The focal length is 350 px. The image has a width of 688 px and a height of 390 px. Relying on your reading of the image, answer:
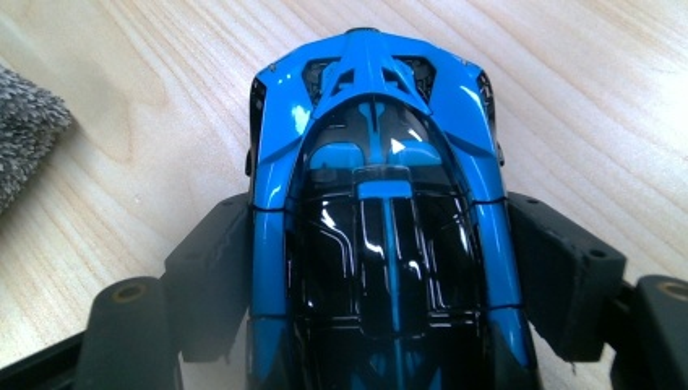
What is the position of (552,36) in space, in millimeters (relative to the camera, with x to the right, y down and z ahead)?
(77, -58, 130)

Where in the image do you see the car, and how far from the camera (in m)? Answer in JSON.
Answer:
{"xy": [377, 138], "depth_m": 0.081}

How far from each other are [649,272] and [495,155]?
0.221 feet

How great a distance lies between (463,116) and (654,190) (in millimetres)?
77

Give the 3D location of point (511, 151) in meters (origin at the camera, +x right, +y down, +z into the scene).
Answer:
(0.055, -0.014, 0.115)

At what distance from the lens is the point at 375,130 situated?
0.08 meters

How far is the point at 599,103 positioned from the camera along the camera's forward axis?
0.12 m

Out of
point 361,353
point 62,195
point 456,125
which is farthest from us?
point 62,195

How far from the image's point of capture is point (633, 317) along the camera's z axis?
0.06 m

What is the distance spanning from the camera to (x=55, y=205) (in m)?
0.11

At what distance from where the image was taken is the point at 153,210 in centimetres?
11.1

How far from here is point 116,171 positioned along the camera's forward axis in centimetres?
11.6

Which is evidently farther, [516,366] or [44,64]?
[44,64]

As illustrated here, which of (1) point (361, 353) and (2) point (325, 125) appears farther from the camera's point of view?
(2) point (325, 125)

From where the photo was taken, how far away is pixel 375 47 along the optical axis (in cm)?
9.2

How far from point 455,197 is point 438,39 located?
0.08 meters

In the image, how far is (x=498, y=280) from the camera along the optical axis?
71 millimetres
